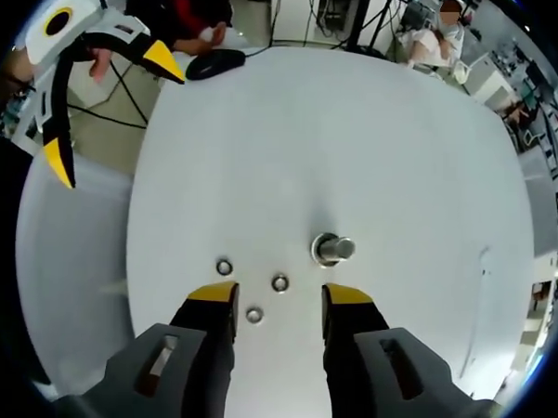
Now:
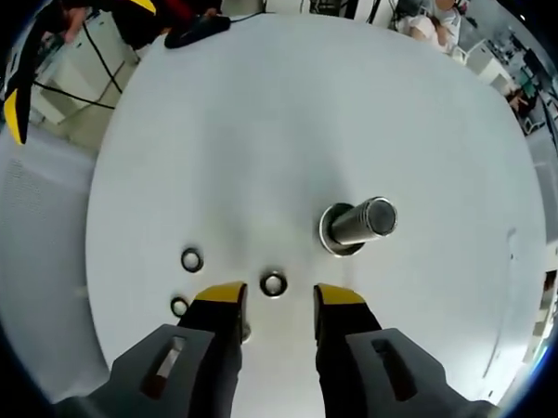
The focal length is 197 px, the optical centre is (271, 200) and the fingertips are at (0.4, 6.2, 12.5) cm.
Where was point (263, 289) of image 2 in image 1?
[273, 287]
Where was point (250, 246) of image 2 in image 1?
[263, 256]
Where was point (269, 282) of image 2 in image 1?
[278, 282]
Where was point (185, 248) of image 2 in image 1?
[218, 259]
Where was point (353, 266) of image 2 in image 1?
[334, 276]
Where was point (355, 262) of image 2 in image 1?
[335, 273]
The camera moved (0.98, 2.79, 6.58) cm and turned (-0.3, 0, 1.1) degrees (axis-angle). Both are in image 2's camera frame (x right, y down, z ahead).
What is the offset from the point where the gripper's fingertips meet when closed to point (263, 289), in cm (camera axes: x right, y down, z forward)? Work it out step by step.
In image 1: (273, 287)
Lens distortion: small
Corrected for the turn = (273, 287) rotated by (0.3, 0, -1.1) degrees = (275, 286)
Shift in x = 275 - 263 = 12 px
Pixels from centre = 275 - 271 = 4 px
Depth = (focal length * move right - pixels from centre * move ahead) / shift = (197 * 0.98 - 4 * 6.58) / 12 = (193.06 - 26.32) / 12 = 166.74 / 12 = 13.9 cm
Right of the camera ~ -0.6 cm
Down from the camera ~ 6.7 cm
From the fingertips = (right, down, depth) - fingertips = (-0.6, 6.7, 13.9) - (0.4, 6.2, 12.5) = (-1.0, 0.5, 1.4) cm
Between the fingers? maybe
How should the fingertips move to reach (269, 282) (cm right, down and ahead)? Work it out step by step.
In image 1: (278, 282)
Lens distortion: too large to triangulate
Depth ~ 13.3 cm
Right of the camera ~ -0.2 cm
Down from the camera ~ 5.9 cm
From the fingertips = (right, down, depth) - fingertips = (-0.2, 5.9, 13.3) - (0.4, 6.2, 12.5) = (-0.6, -0.3, 0.8) cm
Between the fingers? maybe
